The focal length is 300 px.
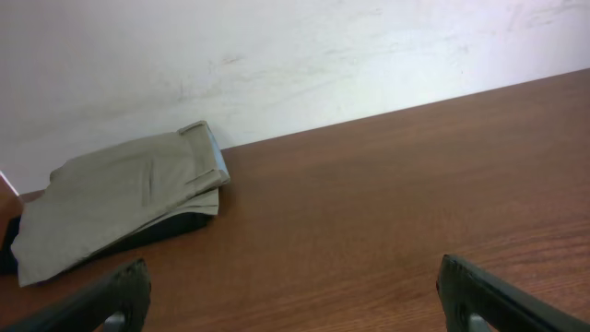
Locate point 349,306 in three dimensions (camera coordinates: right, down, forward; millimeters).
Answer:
(49, 128, 272)

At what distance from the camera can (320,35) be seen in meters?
0.549

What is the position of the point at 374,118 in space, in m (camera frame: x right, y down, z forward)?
(0.162, -0.100, 0.621)

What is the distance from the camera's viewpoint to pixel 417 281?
28.0cm

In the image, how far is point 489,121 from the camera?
0.517m

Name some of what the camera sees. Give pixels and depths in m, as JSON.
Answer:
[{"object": "plain white wall", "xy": [277, 55], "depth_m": 0.558}]

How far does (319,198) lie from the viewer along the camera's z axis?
0.423 metres

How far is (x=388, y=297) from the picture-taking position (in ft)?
0.895

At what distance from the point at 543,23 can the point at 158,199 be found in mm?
769

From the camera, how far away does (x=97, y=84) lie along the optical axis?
1.795 ft

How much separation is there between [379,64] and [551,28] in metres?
0.352

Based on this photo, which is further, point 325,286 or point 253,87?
point 253,87

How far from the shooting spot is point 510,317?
0.064m

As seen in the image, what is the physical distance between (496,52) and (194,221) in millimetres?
654

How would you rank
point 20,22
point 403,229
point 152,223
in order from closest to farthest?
point 403,229
point 152,223
point 20,22

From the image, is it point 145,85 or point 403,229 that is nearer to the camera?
point 403,229

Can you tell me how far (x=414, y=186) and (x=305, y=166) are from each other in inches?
7.05

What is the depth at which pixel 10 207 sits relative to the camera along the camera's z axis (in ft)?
1.950
